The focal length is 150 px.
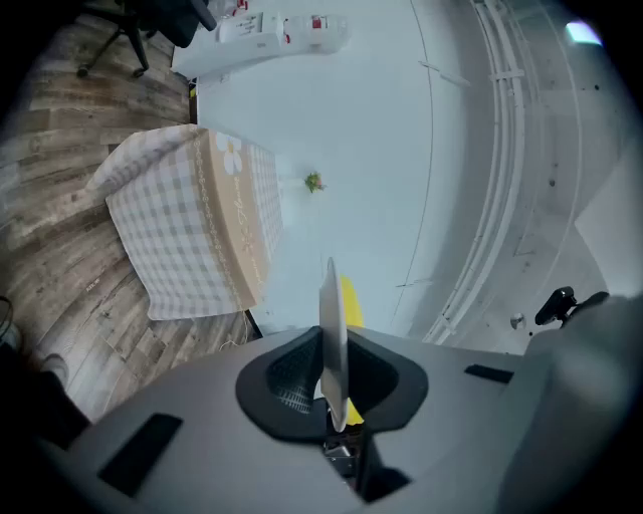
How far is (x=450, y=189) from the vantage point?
3.888 feet

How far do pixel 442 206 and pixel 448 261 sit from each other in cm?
78.0

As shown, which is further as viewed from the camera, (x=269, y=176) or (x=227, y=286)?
(x=269, y=176)

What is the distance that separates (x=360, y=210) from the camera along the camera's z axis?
1.208 metres

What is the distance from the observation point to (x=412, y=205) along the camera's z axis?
4.011 ft

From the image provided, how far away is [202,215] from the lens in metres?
0.371

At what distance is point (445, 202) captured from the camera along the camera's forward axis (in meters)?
1.249

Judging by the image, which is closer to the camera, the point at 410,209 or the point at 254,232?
the point at 254,232

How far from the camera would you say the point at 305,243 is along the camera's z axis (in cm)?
130.1

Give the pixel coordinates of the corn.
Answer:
[349, 301]

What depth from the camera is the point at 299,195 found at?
1.109 metres

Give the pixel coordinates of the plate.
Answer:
(332, 331)

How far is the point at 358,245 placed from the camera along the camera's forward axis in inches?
53.71

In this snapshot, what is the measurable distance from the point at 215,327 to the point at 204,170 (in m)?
1.397

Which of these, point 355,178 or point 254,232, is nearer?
point 254,232

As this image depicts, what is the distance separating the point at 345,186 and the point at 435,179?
35.05 inches

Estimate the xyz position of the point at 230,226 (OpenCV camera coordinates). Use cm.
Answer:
(-28.0, -8.3, 41.9)

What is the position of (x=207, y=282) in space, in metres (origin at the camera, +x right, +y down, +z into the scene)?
(-0.433, 0.110, 0.488)

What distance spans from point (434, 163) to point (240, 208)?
5.129 ft
